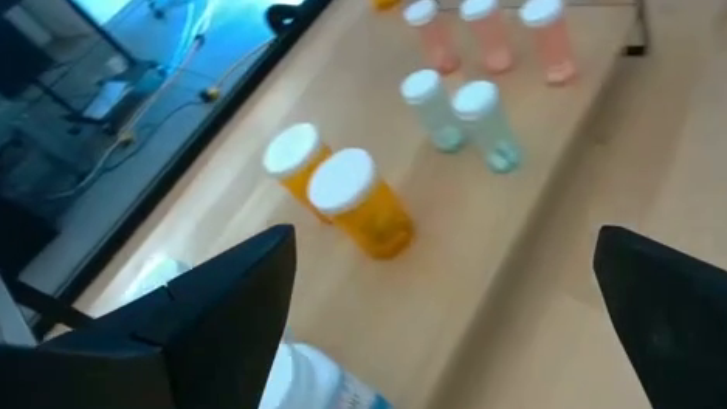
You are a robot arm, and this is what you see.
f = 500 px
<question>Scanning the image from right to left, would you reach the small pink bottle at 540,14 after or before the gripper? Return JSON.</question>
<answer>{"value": "before"}</answer>
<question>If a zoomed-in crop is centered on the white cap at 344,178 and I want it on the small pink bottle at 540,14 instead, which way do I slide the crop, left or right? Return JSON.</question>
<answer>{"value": "right"}</answer>
